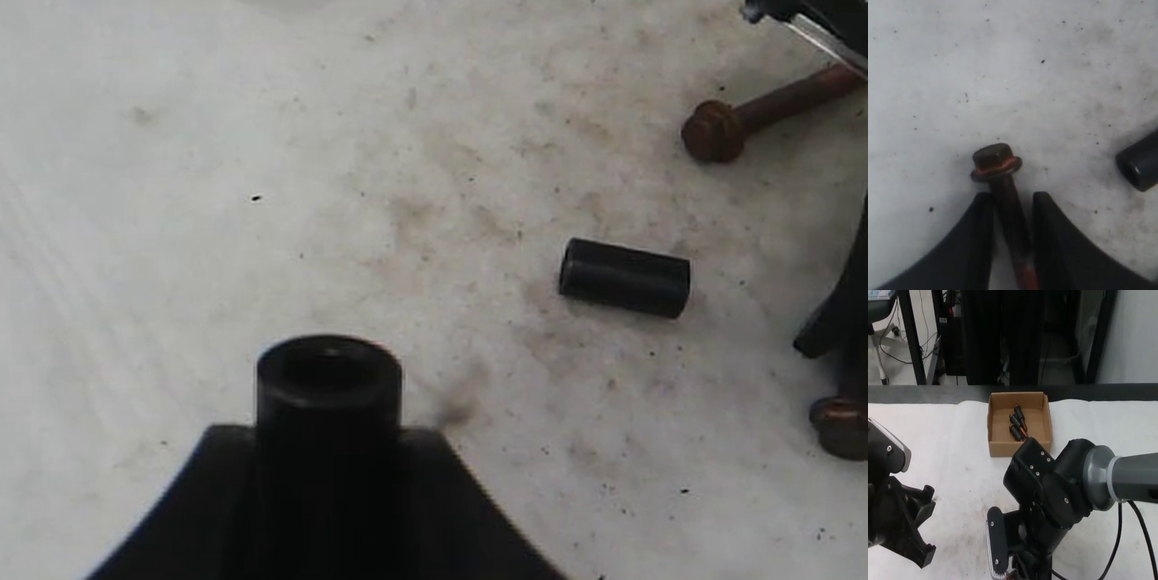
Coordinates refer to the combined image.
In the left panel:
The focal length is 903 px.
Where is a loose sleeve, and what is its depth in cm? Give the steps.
Position in the image: (623, 278)
Edges: (619, 307), (631, 249)
Size in the image = sqrt((631 - 619)^2 + (307 - 249)^2) = 59 px
Actual size ≈ 1.7 cm
Depth = focal length * actual size / size in the image = 903 * 1.7 / 59 = 26.0 cm
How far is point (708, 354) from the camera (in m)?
0.264
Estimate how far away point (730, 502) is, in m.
0.243
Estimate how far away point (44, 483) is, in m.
0.258
